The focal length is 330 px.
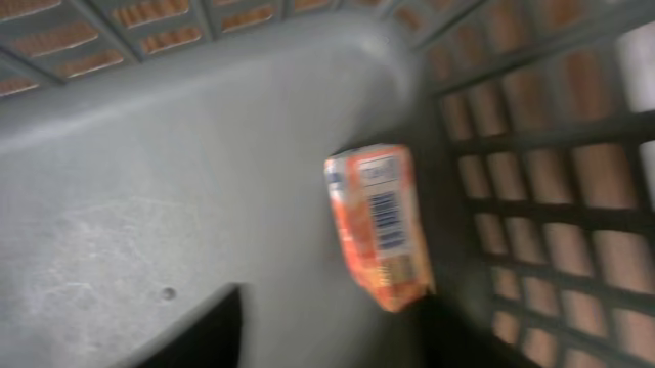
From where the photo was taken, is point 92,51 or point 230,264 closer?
point 92,51

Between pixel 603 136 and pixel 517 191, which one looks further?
pixel 517 191

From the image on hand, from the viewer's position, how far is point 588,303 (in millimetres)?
132

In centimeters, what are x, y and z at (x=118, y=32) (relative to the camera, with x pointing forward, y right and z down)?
(11.9, -7.6, -5.5)

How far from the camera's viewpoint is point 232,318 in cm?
8.7

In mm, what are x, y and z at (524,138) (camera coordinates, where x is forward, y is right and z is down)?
(133, 78, -19)

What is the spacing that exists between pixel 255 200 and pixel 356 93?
84mm

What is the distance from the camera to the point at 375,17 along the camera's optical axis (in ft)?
0.55

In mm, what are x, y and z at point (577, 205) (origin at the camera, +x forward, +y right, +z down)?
(122, 92, 8)

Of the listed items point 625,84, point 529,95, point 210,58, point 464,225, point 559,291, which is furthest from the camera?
point 464,225

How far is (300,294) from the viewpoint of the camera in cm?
18.9

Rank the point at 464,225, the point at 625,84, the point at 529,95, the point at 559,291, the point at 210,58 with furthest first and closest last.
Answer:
the point at 464,225 > the point at 210,58 > the point at 559,291 > the point at 529,95 > the point at 625,84

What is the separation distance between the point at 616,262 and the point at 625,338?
0.03 metres

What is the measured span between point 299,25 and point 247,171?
0.08 metres

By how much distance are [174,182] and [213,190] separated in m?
0.02

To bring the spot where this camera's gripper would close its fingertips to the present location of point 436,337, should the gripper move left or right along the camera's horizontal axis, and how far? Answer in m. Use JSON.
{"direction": "right", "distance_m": 0.027}

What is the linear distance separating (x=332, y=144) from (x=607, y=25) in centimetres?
12.6

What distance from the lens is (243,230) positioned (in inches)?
7.19

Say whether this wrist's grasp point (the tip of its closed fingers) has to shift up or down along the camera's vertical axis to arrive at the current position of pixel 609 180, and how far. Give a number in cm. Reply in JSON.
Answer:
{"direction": "up", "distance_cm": 3.5}

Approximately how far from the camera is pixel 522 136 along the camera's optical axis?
0.13 meters

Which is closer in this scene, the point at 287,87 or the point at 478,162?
the point at 478,162

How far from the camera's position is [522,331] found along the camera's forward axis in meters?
0.17

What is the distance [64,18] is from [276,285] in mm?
147

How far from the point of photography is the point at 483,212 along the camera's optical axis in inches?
6.79

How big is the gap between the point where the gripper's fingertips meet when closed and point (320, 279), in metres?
0.10

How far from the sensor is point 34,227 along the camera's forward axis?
0.537 feet

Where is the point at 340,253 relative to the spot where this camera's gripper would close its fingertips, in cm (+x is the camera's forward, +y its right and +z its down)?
(9.7, 0.7, 0.6)
